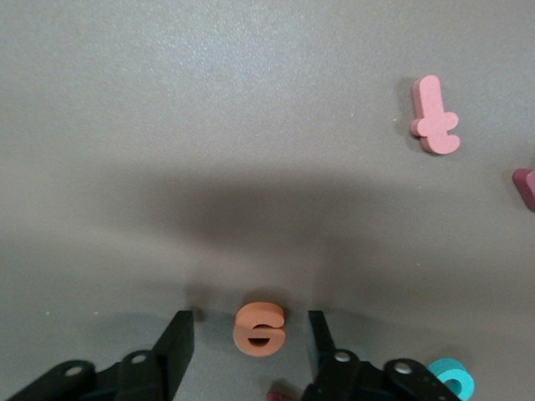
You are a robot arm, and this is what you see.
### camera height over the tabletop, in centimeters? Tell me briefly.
The camera is at 14.0 centimeters.

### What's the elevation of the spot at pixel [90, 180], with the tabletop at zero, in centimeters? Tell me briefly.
It's 0.0 centimeters up.

